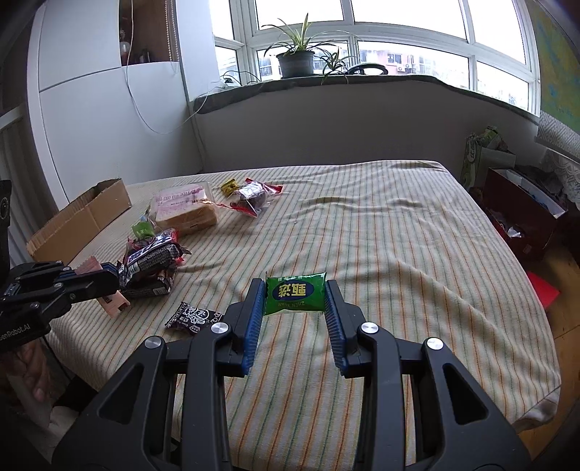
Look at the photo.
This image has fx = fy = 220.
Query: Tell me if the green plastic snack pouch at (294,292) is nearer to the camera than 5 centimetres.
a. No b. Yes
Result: a
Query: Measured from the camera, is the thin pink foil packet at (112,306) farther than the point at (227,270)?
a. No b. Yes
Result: a
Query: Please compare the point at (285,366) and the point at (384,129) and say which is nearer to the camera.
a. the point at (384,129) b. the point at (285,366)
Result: b
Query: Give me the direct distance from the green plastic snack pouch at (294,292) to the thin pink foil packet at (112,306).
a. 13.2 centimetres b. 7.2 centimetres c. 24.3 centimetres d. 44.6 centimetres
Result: a
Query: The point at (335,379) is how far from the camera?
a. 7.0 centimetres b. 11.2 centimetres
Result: b
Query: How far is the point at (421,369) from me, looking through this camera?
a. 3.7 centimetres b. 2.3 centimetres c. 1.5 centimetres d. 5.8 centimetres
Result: d
